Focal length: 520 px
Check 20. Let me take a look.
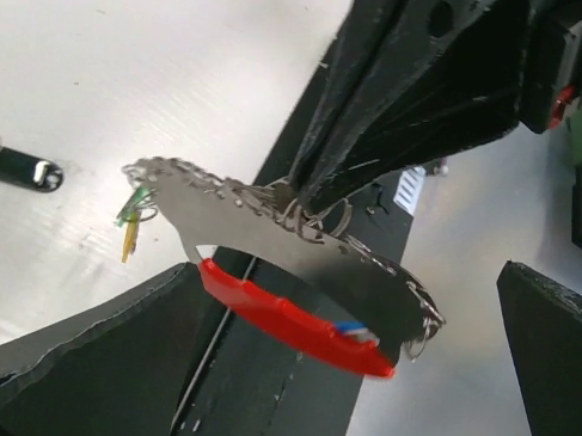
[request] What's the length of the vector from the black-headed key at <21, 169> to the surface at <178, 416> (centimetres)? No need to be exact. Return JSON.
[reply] {"estimate_cm": 19}
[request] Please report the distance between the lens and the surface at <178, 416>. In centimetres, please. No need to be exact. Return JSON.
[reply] {"estimate_cm": 36}
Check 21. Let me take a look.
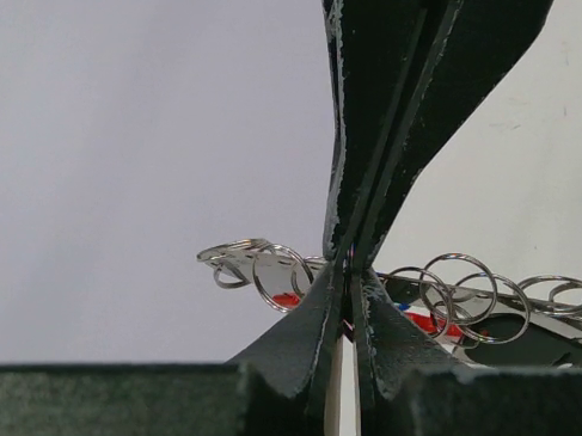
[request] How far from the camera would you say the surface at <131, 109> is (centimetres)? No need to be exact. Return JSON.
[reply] {"estimate_cm": 72}
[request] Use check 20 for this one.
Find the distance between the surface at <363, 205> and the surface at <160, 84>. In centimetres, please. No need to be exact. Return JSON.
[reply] {"estimate_cm": 21}
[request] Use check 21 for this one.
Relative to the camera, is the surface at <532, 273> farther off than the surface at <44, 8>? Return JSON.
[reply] {"estimate": false}
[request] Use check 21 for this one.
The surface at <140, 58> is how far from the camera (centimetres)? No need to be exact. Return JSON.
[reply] {"estimate_cm": 72}
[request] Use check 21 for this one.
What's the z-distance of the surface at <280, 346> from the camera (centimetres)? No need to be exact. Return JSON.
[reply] {"estimate_cm": 9}
